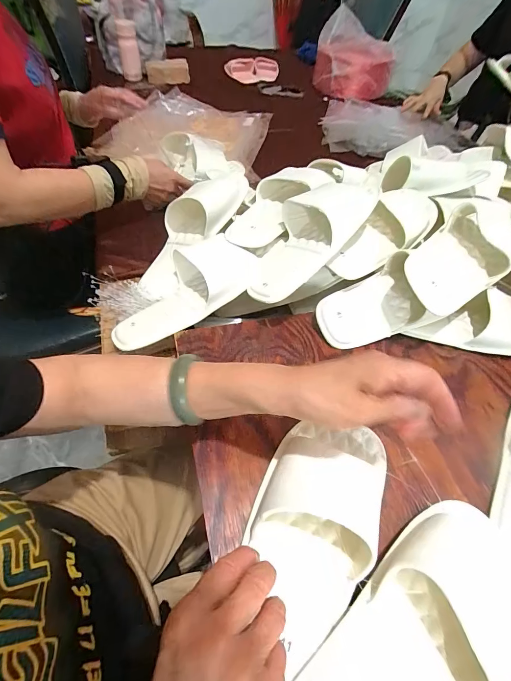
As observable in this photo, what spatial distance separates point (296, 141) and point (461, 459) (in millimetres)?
1052

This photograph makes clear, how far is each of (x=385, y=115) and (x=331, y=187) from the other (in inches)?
40.08

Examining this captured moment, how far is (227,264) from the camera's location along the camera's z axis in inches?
17.96

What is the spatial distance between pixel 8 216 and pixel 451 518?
25.79 inches

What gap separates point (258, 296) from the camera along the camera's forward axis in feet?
1.36

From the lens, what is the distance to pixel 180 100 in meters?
0.94

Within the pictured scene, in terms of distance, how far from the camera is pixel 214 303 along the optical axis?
1.430 ft

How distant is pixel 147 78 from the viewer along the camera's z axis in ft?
3.91

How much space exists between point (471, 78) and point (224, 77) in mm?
984

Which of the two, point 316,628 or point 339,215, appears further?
point 339,215

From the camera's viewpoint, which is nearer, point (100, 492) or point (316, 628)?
point (316, 628)

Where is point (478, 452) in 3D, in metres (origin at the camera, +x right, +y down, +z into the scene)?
(0.245, 0.124, 0.355)

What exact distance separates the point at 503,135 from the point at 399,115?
2.230 ft

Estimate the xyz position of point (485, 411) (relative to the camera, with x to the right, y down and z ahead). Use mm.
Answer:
(281, 88, 396)

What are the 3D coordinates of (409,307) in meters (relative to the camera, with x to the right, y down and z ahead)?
(0.212, -0.045, 0.447)

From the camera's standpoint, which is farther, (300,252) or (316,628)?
(300,252)

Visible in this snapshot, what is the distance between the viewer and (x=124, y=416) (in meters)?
0.30

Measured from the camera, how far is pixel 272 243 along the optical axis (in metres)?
0.48

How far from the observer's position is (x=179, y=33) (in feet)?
6.18

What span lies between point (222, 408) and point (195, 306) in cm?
21.1

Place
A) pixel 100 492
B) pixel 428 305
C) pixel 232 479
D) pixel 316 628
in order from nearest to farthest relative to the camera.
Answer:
1. pixel 316 628
2. pixel 232 479
3. pixel 428 305
4. pixel 100 492

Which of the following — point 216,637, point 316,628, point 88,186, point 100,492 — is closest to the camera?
point 216,637

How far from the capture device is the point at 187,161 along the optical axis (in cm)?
76.6
